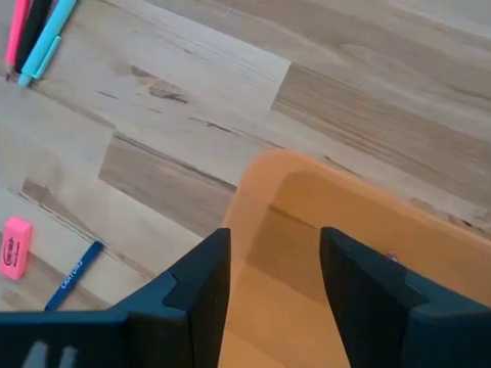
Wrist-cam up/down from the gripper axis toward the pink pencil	up
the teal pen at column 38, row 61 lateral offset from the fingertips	0.18 meters to the left
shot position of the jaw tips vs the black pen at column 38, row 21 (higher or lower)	lower
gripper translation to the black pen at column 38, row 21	0.17 meters to the left, 0.09 meters up, 0.19 meters forward
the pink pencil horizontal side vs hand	left
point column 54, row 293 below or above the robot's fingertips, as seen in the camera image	below
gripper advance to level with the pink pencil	0.19 meters
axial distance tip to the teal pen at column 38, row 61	0.18 meters
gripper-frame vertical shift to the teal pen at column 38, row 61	0.06 meters up
